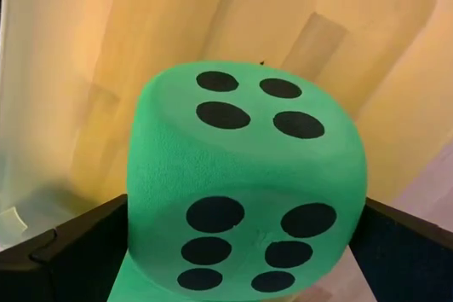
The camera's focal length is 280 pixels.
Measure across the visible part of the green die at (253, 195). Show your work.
Actual span ≈ 7.3 cm
Opposite edges: (127, 177), (361, 211)
Span in the image = √((361 - 127)² + (211 - 177)²) = 236 px
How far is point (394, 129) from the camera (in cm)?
16.4
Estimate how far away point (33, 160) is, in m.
0.217
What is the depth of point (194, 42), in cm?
16.6
